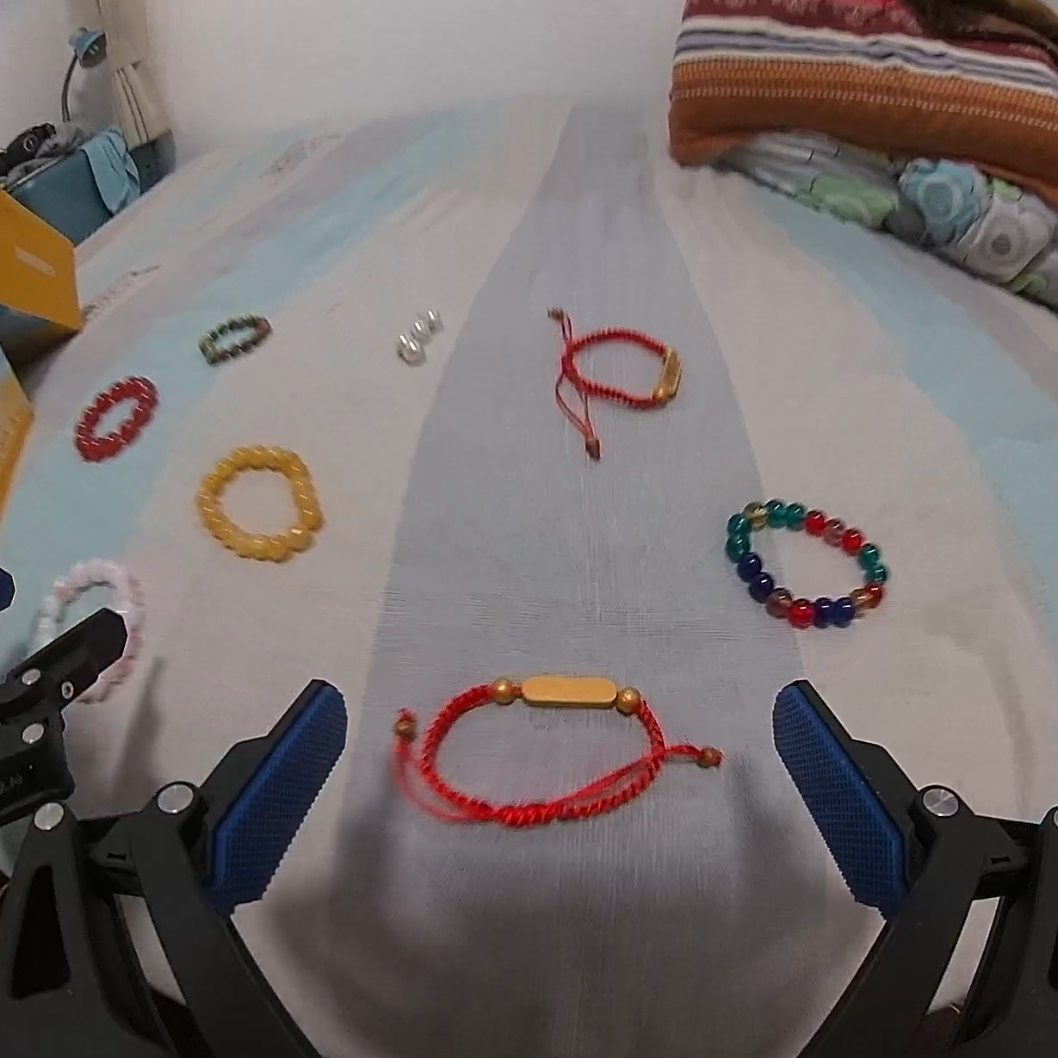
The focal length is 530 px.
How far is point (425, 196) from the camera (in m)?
0.51
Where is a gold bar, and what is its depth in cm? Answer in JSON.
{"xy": [539, 689], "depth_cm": 16.0}
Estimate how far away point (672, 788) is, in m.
0.14
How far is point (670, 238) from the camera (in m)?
0.42
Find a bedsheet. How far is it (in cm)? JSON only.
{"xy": [955, 677], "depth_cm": 16.2}
